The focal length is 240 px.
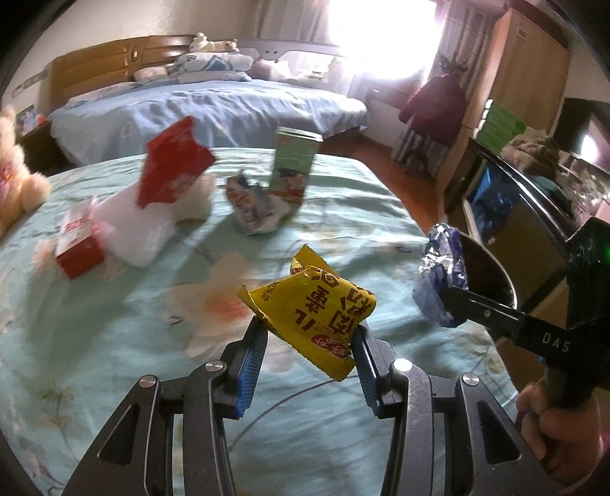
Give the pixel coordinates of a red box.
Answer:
(78, 244)

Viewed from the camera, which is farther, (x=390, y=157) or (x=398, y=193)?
(x=390, y=157)

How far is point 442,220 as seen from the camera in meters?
1.329

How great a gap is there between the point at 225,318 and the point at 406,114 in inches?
86.12

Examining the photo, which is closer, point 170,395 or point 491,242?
point 170,395

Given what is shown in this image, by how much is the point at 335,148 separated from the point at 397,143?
3.859 feet

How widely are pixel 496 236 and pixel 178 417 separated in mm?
838

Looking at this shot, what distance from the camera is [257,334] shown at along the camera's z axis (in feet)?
0.326

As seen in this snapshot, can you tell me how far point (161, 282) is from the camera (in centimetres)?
17.0

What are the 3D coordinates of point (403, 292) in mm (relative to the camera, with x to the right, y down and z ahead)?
(96, 30, 223)

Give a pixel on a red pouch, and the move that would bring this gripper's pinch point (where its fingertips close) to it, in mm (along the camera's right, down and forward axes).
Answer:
(174, 164), offset (-111, -115, 29)

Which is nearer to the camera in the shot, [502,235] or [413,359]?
[413,359]

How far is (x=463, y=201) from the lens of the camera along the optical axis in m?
1.073

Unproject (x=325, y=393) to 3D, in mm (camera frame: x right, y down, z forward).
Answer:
(11, 88, 141)

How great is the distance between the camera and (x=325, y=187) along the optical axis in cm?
33.2

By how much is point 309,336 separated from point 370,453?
10.2 cm

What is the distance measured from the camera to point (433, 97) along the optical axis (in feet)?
4.686

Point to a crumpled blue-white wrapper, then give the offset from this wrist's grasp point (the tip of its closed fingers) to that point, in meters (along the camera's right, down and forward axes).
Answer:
(254,206), offset (-0.054, -0.091, 0.097)

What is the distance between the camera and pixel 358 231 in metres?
0.274

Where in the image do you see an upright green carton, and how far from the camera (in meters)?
(294, 164), 0.250 meters

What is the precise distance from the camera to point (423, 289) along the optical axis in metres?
0.171

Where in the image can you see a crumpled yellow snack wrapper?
(311,305)

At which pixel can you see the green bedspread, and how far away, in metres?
(114, 343), 0.123 metres
